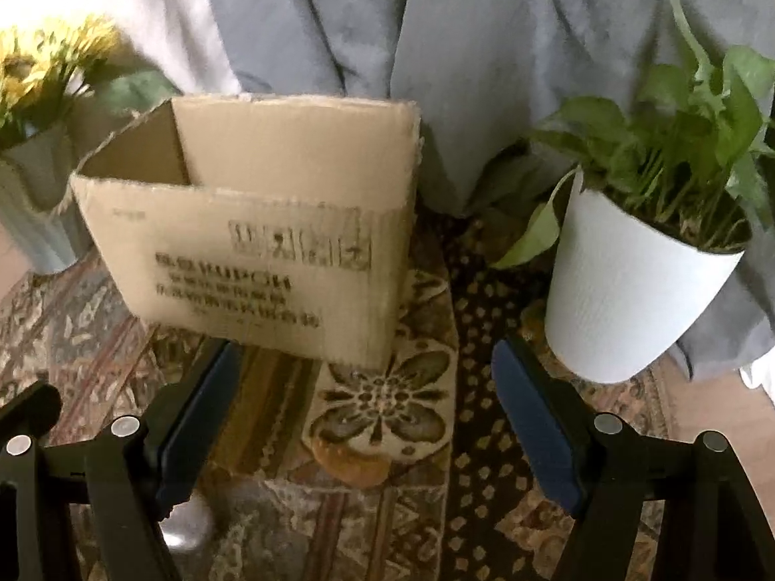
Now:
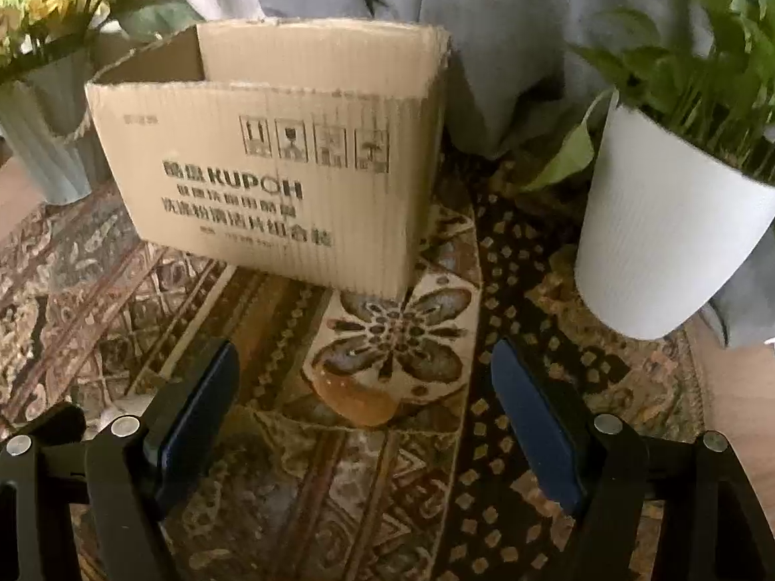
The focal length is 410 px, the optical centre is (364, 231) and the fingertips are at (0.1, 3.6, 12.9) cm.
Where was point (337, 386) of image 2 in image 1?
[334, 453]
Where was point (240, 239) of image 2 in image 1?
[231, 320]
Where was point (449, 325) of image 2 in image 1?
[431, 388]
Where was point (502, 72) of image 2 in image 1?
[471, 141]
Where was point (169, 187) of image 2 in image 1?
[161, 275]
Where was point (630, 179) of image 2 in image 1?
[593, 248]
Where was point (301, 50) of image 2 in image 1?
[277, 127]
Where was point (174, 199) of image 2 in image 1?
[166, 284]
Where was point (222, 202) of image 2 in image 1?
[214, 290]
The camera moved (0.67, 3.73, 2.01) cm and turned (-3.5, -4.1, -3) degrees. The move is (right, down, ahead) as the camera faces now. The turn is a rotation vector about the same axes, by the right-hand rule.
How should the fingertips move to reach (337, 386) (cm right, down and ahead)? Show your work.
Match in image 1: (334, 453)
Lens distortion: too large to triangulate
Estimated depth ≈ 22.7 cm
Right of the camera ≈ -1.5 cm
Down from the camera ≈ 9.0 cm
From the fingertips = (right, down, depth) - fingertips = (-1.5, 9.0, 22.7) - (0.1, 3.6, 12.9) = (-1.6, 5.4, 9.8) cm
Between the fingers? no
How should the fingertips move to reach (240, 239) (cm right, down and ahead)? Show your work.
Match in image 1: (231, 320)
Lens distortion: too large to triangulate
Estimated depth ≈ 27.2 cm
Right of the camera ≈ -8.5 cm
Down from the camera ≈ 0.5 cm
From the fingertips = (right, down, depth) - fingertips = (-8.5, 0.5, 27.2) - (0.1, 3.6, 12.9) = (-8.6, -3.1, 14.3) cm
Between the fingers? no
